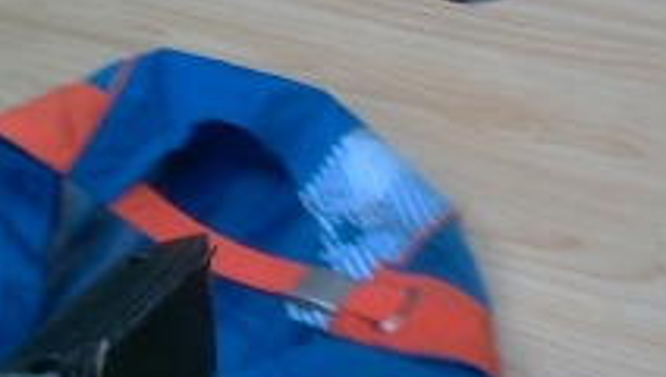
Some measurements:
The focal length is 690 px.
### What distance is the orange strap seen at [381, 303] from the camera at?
22.0 centimetres.

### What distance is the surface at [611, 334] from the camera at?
22.4 centimetres.

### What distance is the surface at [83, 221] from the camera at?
26.1 centimetres.

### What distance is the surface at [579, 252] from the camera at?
25.0 centimetres.

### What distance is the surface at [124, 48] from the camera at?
39.2 centimetres.

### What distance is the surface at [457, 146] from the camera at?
30.0 centimetres.

